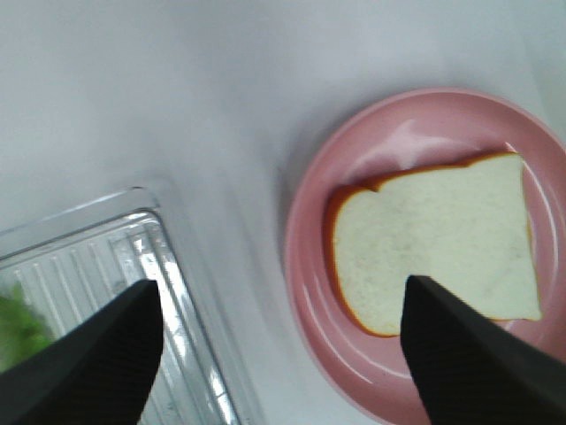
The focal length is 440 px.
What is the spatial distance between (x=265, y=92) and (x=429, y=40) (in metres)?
0.118

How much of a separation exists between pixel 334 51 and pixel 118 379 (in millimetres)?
245

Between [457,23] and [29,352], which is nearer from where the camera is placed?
[29,352]

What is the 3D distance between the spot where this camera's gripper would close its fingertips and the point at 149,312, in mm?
35

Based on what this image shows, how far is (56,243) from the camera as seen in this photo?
259mm

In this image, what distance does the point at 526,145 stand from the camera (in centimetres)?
28.3

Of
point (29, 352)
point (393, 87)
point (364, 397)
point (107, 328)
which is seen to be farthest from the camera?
point (393, 87)

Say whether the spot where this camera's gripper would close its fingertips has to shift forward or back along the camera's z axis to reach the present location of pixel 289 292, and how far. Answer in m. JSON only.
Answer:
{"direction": "forward", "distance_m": 0.135}

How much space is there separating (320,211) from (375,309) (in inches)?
2.68

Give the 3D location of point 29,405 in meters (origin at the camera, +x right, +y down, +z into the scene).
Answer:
(-0.036, 0.031, 0.064)

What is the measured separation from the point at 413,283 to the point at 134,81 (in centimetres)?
21.6

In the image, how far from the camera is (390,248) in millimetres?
264

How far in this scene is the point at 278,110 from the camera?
0.281 metres

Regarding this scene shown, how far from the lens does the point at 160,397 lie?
270 millimetres

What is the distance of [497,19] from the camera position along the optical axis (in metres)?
0.305

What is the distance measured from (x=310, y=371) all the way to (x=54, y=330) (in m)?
0.159

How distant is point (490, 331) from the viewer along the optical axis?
0.088 m

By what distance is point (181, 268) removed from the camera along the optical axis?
10.65 inches

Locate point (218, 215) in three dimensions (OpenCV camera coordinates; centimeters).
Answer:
(-4.0, 1.4, 27.5)

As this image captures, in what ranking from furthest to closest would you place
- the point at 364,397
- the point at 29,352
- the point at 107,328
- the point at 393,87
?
1. the point at 393,87
2. the point at 364,397
3. the point at 29,352
4. the point at 107,328

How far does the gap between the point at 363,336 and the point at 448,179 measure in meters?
0.113

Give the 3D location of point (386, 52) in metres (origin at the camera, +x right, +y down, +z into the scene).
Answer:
(0.070, -0.093, 0.292)

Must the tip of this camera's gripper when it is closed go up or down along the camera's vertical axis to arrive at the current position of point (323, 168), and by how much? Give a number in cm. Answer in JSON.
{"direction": "up", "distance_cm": 4.7}

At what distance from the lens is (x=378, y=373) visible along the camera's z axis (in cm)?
28.5

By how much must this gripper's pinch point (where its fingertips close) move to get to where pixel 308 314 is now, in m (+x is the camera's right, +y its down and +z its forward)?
(0.016, 0.042, 0.145)

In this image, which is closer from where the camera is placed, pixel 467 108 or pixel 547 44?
pixel 467 108

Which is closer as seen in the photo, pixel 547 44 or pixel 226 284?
pixel 226 284
